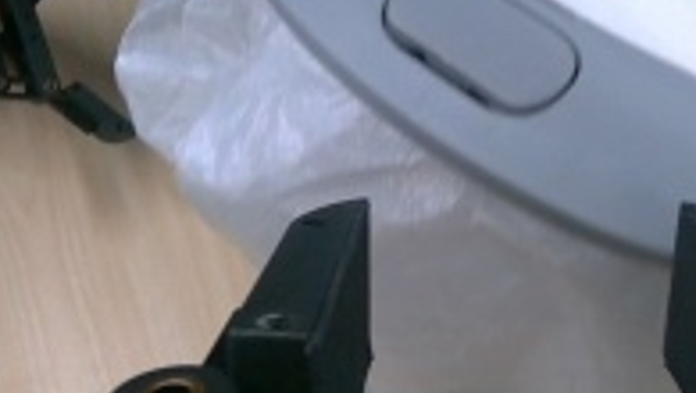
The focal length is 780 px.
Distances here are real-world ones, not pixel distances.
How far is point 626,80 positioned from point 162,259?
31.7cm

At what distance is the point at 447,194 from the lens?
0.488ft

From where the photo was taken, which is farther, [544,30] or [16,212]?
[16,212]

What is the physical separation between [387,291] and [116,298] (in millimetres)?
267

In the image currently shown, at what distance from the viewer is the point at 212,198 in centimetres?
16.3

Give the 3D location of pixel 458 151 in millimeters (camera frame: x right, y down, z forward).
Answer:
(20, -8, 140)

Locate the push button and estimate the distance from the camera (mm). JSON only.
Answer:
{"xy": [483, 41], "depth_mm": 147}

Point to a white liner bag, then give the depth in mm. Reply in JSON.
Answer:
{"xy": [476, 294], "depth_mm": 160}

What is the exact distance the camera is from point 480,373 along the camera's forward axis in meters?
0.182

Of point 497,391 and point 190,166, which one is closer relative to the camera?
point 190,166

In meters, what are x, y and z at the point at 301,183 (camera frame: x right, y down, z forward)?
(-0.008, -0.002, 0.153)

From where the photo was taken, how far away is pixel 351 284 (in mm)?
89

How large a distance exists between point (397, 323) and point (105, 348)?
253 mm

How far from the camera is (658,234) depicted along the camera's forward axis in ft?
0.419

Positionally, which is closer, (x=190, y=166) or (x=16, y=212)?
(x=190, y=166)

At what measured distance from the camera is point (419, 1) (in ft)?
0.505

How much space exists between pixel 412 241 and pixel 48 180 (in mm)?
339

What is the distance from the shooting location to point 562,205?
0.133 metres

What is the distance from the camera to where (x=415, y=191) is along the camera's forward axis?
0.151 metres
